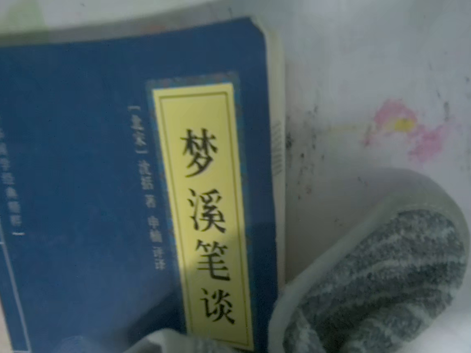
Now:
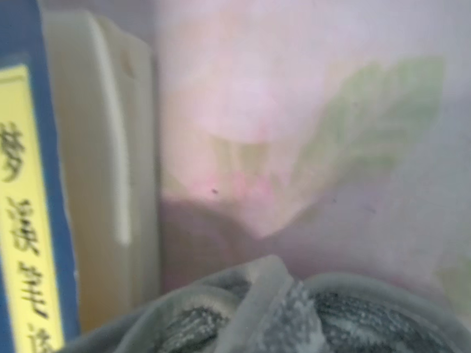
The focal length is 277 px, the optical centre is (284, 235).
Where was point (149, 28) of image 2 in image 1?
out of view
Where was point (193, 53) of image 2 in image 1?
out of view
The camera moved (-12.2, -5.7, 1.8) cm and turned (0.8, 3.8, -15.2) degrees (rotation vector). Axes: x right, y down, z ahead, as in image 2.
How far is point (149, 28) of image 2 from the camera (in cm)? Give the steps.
Same point in image 1: out of view, so can't triangulate
Depth: about 8.7 cm
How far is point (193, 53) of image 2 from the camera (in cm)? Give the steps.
Same point in image 1: out of view, so can't triangulate
Depth: about 8.7 cm
